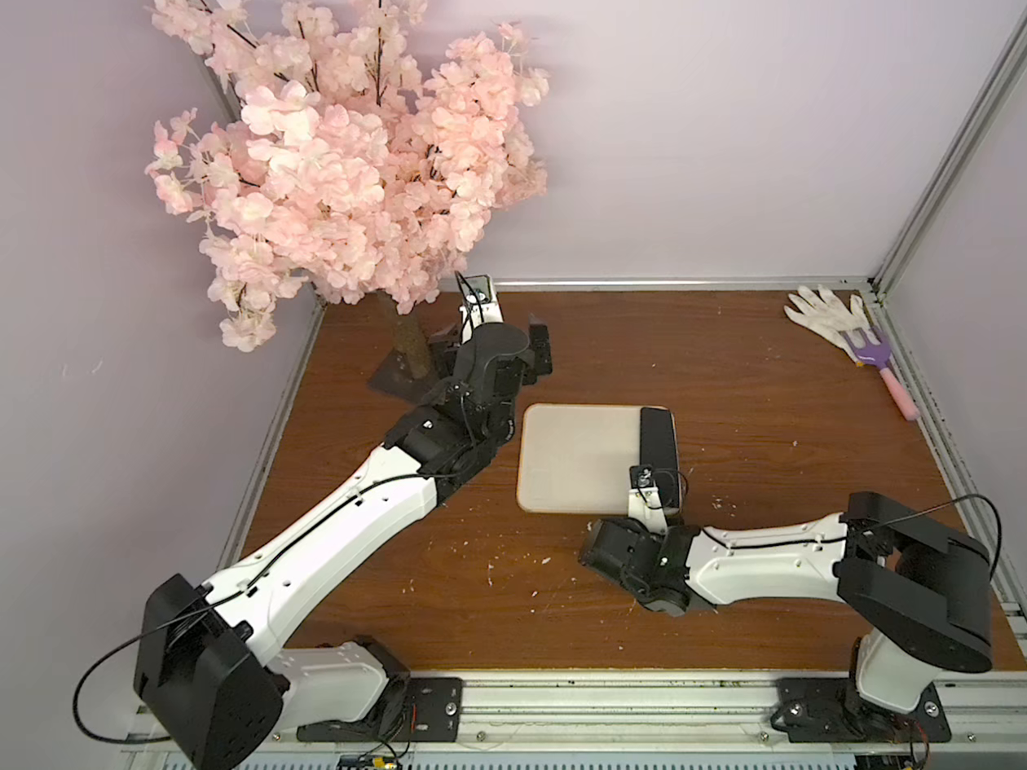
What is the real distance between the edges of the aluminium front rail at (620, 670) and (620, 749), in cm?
8.6
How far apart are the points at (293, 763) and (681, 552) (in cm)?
55.1
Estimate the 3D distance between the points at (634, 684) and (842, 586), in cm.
43.5
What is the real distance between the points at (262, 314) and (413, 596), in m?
0.45
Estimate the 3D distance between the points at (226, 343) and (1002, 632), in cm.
112.3
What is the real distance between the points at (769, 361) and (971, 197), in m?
0.43
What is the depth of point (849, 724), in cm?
72.2
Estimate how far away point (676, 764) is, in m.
0.71
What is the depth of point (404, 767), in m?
0.72
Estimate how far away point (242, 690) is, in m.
0.40
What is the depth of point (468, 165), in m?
0.74
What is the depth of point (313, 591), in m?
0.45
